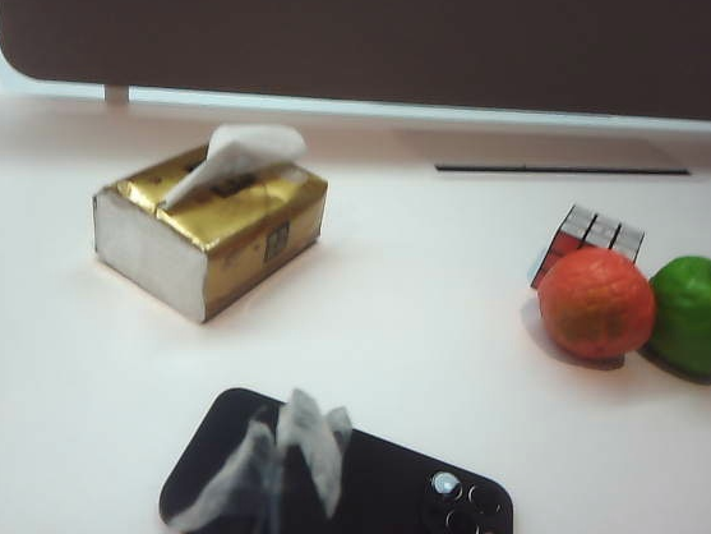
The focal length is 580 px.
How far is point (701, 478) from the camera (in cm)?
33.7
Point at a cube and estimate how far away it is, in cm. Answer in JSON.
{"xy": [589, 240], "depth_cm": 43.2}
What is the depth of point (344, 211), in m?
0.51
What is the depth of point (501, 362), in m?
0.39
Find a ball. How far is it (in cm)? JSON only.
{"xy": [598, 303], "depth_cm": 37.1}
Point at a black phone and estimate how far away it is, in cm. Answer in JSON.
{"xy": [386, 488], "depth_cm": 28.4}
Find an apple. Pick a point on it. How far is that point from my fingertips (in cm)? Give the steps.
Where the fingertips would meet: pixel (275, 461), depth ≈ 9.5 cm
Apple: pixel (692, 316), depth ≈ 38.5 cm
Forward = object depth - fingertip depth = 38.5 - 9.5 = 29.0 cm
Right of the fingertips ≈ 24.7 cm
Down from the fingertips ≈ 2.0 cm
Distance = sqrt(forward^2 + right^2 + down^2) = sqrt(29.0^2 + 24.7^2 + 2.0^2) = 38.1 cm
